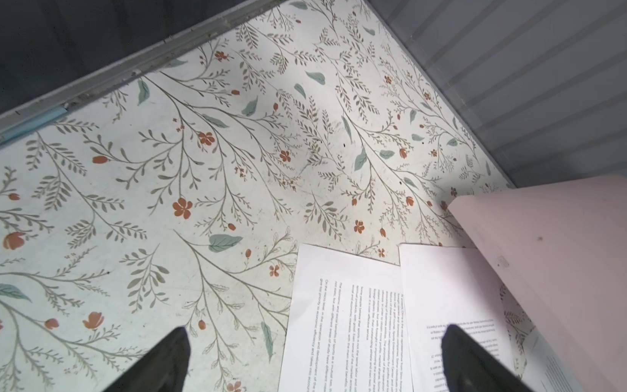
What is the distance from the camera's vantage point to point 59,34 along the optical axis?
234mm

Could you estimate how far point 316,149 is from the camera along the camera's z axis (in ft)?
1.107

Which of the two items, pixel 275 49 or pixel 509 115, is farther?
pixel 509 115

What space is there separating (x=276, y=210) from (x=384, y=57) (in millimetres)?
337

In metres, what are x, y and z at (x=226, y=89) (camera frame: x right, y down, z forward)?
(-0.104, -0.119, 0.305)

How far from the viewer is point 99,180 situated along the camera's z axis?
230 millimetres

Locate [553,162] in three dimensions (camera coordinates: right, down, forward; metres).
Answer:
(0.469, -0.061, 0.496)

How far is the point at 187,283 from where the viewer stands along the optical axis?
0.780 feet

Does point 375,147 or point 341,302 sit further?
point 375,147

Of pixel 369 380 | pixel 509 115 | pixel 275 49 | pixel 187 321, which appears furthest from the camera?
pixel 509 115

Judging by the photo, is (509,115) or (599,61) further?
(509,115)

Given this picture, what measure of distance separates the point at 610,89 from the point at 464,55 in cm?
21.5

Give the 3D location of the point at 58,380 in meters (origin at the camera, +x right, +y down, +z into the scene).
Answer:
(-0.186, 0.126, 0.188)

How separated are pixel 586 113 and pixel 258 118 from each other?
53.5cm

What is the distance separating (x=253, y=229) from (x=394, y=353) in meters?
0.220

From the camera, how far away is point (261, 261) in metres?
0.272

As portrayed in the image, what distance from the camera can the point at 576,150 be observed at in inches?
18.11

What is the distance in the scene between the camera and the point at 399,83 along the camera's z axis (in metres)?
0.451

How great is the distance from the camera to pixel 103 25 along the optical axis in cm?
25.8

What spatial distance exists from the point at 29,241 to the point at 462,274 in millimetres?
499

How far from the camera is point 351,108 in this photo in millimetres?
384

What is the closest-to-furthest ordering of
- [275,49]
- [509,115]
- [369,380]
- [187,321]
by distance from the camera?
1. [187,321]
2. [369,380]
3. [275,49]
4. [509,115]

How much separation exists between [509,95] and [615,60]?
129 millimetres
